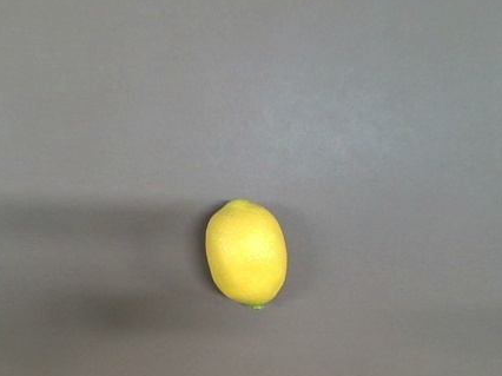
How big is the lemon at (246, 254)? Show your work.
Real size ≈ 8.3 cm
Edge pixels: (246, 199), (246, 304)
Apparent size = 304 − 199 = 105 px
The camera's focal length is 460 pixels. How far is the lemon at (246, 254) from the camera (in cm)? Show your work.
Distance from the camera = focal length × real size ÷ apparent size = 460 × 8.3 ÷ 105 = 36.4 cm
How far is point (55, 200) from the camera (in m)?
0.40
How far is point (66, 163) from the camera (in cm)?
39.8
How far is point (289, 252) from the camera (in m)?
0.40
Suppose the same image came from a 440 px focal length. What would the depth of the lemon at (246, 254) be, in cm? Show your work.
Distance from the camera = focal length × real size ÷ apparent size = 440 × 8.3 ÷ 105 = 34.8 cm
